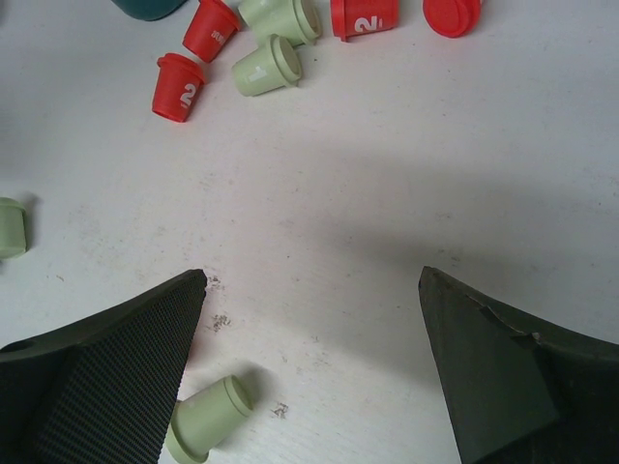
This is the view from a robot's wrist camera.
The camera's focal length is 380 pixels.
estimated depth of the point at [298, 323]: 23 centimetres
farther of the point at [534, 231] and the point at [41, 210]: The point at [41, 210]
est. distance the point at [41, 210] to the point at [142, 280]: 13 centimetres
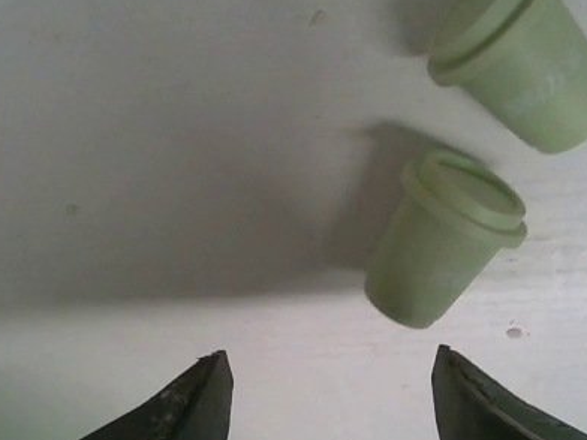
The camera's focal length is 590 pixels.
estimated depth of the point at [463, 201]: 14 centimetres
est. distance the point at [89, 355] to the point at [157, 223]: 6 centimetres
